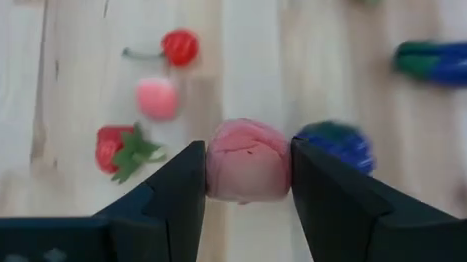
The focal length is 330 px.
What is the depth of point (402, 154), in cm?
23.0
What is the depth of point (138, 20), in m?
0.241
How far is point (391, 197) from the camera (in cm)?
6.5
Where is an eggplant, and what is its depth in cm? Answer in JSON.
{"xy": [463, 64], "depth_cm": 21.7}
